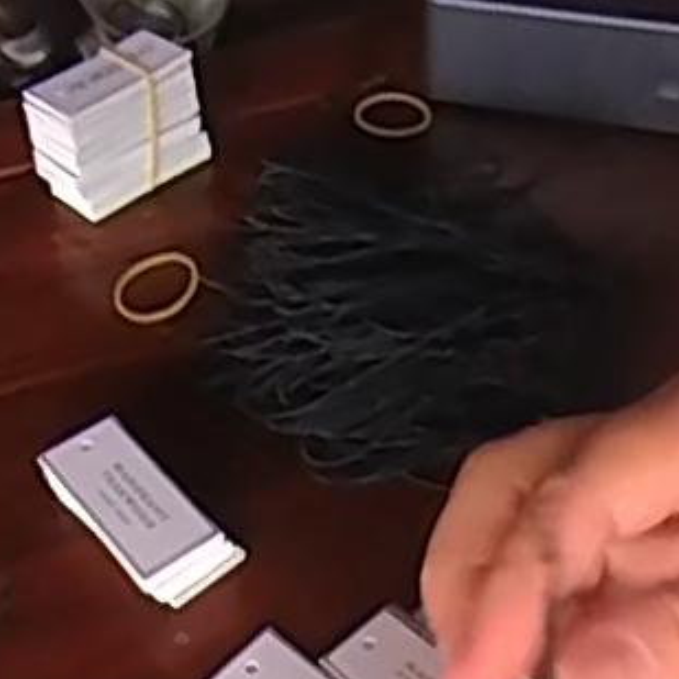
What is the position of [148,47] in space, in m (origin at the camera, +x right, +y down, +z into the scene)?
(-0.073, -0.110, 0.498)

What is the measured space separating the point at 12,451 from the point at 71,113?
0.430 feet

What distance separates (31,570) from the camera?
371 millimetres

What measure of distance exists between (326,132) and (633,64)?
12.3cm

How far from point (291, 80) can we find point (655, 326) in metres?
0.216

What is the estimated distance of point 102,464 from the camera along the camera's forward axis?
0.372 m

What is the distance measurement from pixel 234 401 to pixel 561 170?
181mm

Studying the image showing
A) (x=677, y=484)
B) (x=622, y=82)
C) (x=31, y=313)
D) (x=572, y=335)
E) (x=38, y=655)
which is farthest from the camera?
(x=622, y=82)

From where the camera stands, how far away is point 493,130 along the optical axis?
529 millimetres

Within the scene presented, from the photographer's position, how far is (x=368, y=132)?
0.530 metres

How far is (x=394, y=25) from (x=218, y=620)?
1.155 feet

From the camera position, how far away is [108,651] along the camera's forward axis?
0.350 m

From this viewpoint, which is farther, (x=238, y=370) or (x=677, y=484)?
(x=238, y=370)

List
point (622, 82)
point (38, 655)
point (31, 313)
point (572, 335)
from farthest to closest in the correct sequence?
point (622, 82) > point (31, 313) > point (572, 335) > point (38, 655)

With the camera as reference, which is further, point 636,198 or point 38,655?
point 636,198

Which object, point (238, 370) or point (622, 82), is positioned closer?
point (238, 370)

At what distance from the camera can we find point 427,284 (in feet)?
1.358

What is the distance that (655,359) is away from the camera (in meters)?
0.414

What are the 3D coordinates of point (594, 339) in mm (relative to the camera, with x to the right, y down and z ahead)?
(82, 0, 410)

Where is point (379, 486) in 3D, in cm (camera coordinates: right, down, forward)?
(1.2, 4.6, 39.2)

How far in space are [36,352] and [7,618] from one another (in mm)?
115

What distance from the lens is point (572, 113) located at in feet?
1.737

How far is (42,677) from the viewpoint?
0.343 m
